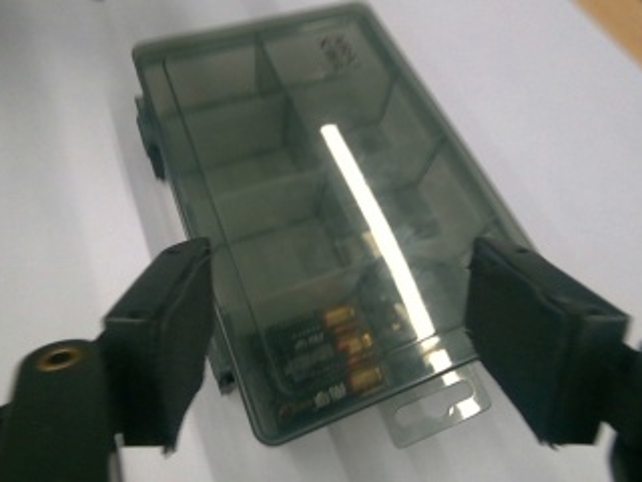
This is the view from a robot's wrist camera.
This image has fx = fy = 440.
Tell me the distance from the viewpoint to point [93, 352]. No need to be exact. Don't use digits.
seven centimetres

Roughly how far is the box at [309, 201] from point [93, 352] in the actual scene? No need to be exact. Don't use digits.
sixteen centimetres

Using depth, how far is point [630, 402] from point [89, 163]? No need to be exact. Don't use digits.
twenty-five centimetres

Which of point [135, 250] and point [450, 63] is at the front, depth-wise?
point [135, 250]

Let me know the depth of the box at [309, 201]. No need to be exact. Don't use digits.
twenty-two centimetres

